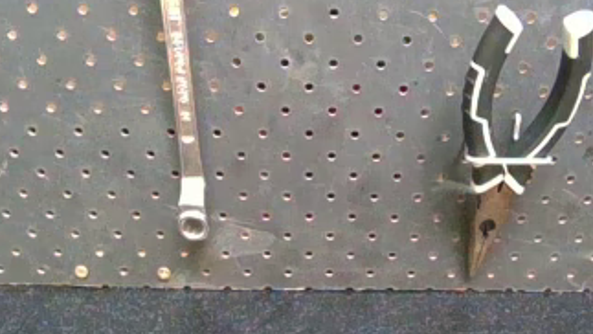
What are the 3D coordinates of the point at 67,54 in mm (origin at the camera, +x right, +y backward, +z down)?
(-120, -331, -59)

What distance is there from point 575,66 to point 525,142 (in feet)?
0.147

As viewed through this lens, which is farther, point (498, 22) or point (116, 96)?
point (116, 96)

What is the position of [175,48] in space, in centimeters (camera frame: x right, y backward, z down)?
(-6.1, -31.6, -5.9)

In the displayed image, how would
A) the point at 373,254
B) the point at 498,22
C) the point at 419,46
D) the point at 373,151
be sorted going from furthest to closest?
the point at 373,254 → the point at 373,151 → the point at 419,46 → the point at 498,22

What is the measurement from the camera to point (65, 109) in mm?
342

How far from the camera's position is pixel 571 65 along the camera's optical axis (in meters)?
0.275

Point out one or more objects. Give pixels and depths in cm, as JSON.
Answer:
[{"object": "wrench", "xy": [177, 68], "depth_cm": 32.0}]

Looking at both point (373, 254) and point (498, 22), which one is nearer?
point (498, 22)

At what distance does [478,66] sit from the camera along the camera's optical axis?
11.10 inches

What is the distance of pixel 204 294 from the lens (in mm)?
374

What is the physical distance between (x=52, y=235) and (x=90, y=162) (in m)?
0.057

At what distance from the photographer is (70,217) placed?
36.5cm

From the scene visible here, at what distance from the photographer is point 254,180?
1.156ft

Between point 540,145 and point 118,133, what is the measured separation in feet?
0.750

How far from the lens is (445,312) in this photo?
352 millimetres

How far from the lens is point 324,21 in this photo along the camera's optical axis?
1.047ft

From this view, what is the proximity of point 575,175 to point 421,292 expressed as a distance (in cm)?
11.7
